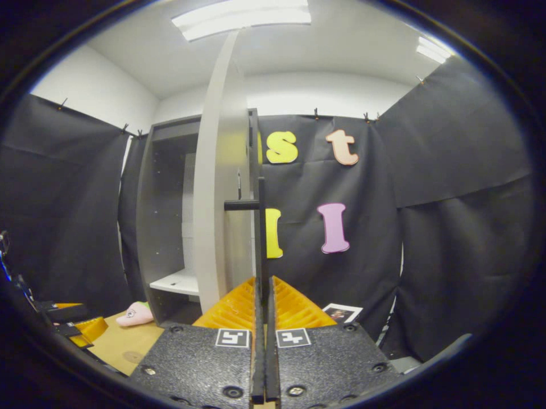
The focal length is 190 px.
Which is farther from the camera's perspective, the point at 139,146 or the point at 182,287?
the point at 139,146

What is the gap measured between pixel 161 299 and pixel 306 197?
34.82 inches

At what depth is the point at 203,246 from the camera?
0.361ft

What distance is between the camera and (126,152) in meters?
1.02

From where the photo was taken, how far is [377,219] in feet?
3.02

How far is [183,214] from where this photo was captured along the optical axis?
71.3 cm

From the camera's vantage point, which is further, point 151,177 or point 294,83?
point 294,83

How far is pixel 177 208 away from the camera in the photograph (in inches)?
26.49

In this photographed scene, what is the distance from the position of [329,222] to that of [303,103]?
1.16 metres

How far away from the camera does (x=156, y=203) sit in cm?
54.1

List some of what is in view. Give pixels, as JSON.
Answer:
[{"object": "photo card", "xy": [343, 312]}, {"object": "door", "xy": [215, 216]}]

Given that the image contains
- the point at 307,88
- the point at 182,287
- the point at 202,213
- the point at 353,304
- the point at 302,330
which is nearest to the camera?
the point at 302,330

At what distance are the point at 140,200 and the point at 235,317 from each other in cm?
55.4

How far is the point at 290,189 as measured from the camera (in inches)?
40.38

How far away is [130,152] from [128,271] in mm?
1009

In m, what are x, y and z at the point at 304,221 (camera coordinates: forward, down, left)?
(0.967, 0.105, -0.170)

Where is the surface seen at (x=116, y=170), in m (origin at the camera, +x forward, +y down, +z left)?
(0.914, -0.284, 1.096)

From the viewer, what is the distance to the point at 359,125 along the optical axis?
105.8 cm
